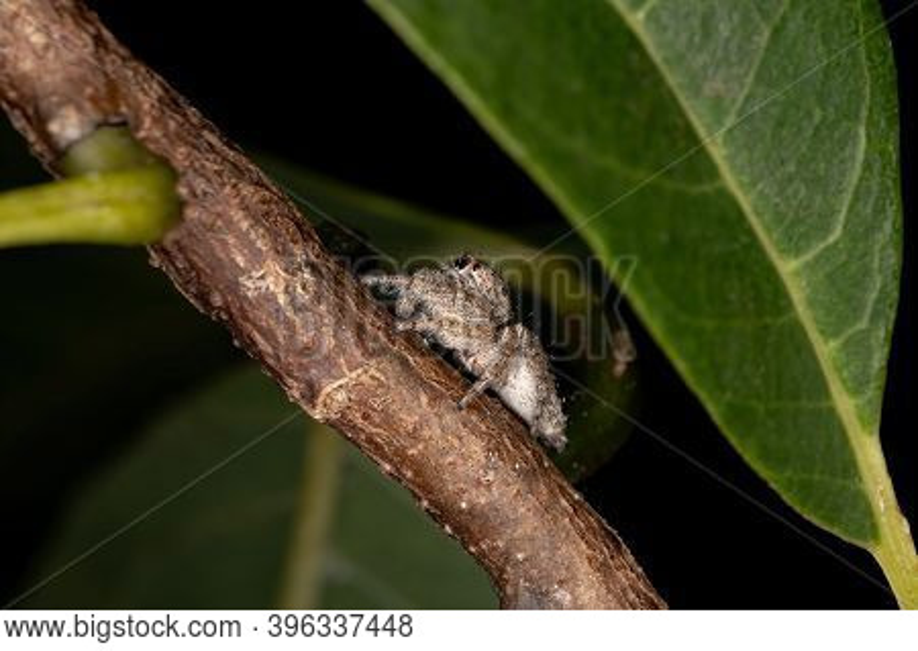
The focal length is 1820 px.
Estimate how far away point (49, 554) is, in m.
0.066
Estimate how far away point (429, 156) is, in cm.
5.9
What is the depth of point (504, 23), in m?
0.041
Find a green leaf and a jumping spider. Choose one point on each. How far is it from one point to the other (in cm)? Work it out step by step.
Green leaf: at (251, 521), depth ≈ 6.6 cm
Jumping spider: at (480, 337), depth ≈ 5.6 cm
Gap across the image ≈ 1.1 cm
Depth gap = 6.6 - 5.6 = 1.0 cm
Total distance = sqrt(gap across the image^2 + depth gap^2) = sqrt(1.1^2 + 1.0^2) = 1.5 cm
